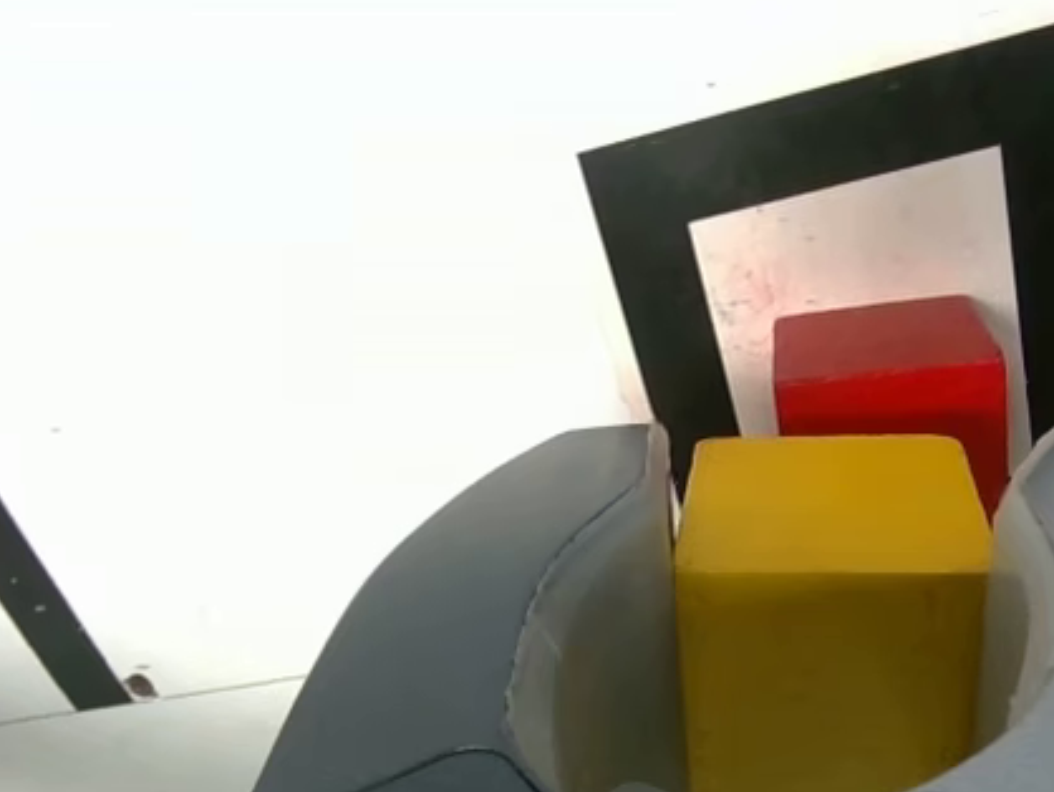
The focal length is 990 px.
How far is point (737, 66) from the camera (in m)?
0.183
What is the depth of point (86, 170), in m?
0.205
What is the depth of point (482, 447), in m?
0.227
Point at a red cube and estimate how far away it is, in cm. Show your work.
Pixel: (891, 366)
Endpoints: (777, 403), (1007, 403)
Span in the image = 1007 − 777 = 230 px
Physical span ≈ 3.8 cm
Distance = focal length × physical span ÷ span in the image = 990 × 3.8 ÷ 230 = 16.4 cm
